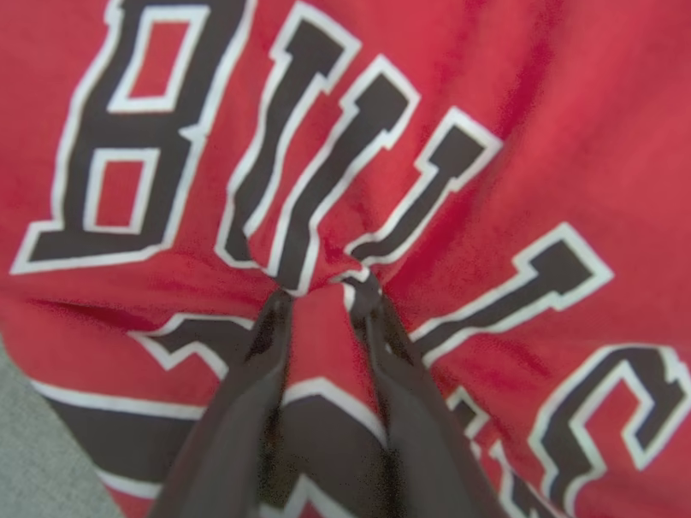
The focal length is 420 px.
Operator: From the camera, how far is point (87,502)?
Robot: The distance from the camera to point (87,502) is 9.1 cm.
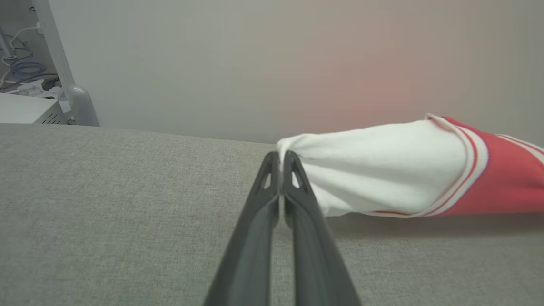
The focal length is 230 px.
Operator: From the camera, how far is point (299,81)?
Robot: The distance from the camera to point (299,81) is 43.0 cm.
